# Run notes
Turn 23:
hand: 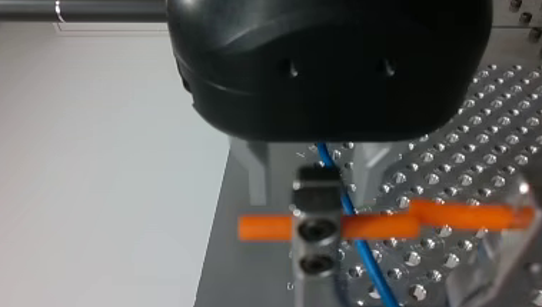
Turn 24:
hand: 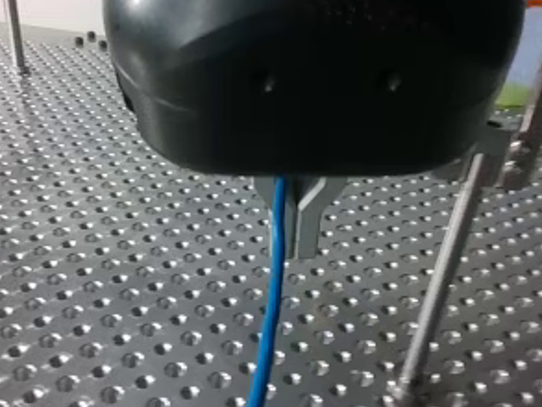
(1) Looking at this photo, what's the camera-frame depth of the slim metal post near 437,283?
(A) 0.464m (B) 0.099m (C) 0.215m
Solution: C
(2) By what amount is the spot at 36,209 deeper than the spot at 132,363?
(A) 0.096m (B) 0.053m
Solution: A
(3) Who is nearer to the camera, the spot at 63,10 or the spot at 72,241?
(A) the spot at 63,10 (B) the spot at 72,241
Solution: B
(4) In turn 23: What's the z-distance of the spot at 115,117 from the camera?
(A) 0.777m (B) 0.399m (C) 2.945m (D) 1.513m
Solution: B
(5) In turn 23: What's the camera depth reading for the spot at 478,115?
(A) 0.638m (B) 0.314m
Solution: B
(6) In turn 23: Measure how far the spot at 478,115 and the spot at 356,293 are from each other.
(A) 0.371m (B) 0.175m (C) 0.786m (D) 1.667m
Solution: B
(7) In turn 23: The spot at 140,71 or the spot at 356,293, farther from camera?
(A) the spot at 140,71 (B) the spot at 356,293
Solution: A
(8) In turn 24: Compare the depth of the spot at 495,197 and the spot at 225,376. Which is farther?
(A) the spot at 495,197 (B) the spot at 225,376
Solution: A
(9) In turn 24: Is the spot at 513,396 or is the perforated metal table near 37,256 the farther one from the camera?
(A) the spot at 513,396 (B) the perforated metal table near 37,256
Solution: B
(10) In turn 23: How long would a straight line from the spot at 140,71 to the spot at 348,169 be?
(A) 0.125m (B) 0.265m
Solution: B
